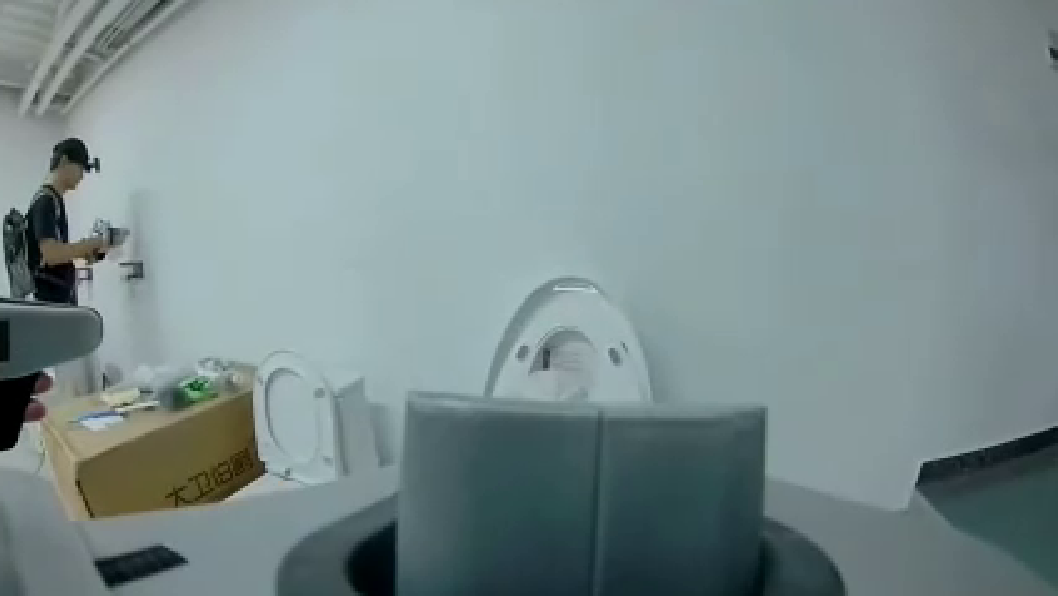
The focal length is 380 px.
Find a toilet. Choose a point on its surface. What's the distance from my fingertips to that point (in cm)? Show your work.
Where the fingertips would meet: pixel (545, 444), depth ~ 10.7 cm
Toilet: pixel (569, 346), depth ~ 95.3 cm
Ahead = object depth - fingertip depth = 95.3 - 10.7 = 84.6 cm
Right of the fingertips ~ 0.8 cm
Down from the fingertips ~ 15.3 cm
Total distance = sqrt(ahead**2 + right**2 + down**2) = sqrt(84.6**2 + 0.8**2 + 15.3**2) = 86.0 cm
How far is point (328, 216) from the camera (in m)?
1.131
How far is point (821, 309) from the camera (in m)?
0.906
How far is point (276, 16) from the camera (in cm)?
114.0
